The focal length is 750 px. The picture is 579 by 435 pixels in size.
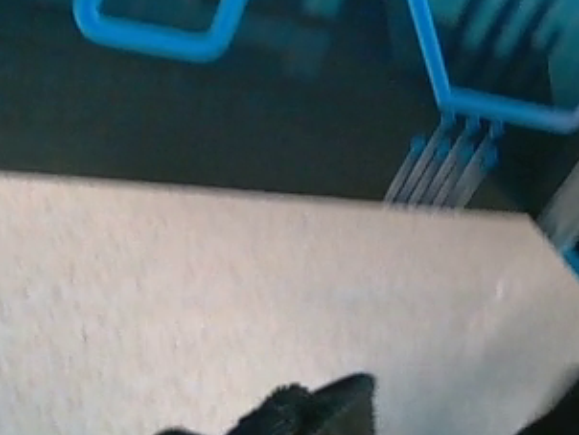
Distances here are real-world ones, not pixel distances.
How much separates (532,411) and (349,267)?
21.3cm

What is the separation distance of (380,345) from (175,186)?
0.24m

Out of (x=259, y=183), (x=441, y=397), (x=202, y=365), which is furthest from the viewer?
(x=259, y=183)

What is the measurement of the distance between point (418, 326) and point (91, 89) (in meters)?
0.37

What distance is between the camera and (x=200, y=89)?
658mm

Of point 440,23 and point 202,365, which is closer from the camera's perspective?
point 202,365

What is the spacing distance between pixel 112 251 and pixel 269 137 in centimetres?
19.6

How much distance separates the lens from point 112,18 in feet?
1.92

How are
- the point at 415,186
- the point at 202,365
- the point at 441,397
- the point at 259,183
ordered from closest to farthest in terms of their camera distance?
the point at 202,365, the point at 441,397, the point at 259,183, the point at 415,186

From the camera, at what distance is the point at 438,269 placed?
795mm

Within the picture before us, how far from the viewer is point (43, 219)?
61.8 cm

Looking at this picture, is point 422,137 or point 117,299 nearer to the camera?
point 117,299

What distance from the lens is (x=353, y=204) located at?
0.83 meters

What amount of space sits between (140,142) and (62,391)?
25.3cm

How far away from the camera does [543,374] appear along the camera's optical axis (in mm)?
726

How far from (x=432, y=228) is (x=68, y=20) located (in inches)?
18.49

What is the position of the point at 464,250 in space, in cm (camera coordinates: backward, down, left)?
(-84.9, 3.7, -20.0)

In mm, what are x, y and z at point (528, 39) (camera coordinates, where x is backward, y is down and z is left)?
(-761, -183, -245)

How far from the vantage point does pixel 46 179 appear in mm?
657

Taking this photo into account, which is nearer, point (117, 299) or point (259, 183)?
point (117, 299)

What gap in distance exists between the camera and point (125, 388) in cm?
52.1

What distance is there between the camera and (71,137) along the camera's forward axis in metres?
0.64

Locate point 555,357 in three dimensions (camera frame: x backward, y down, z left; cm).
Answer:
(-75.4, 14.2, -26.9)
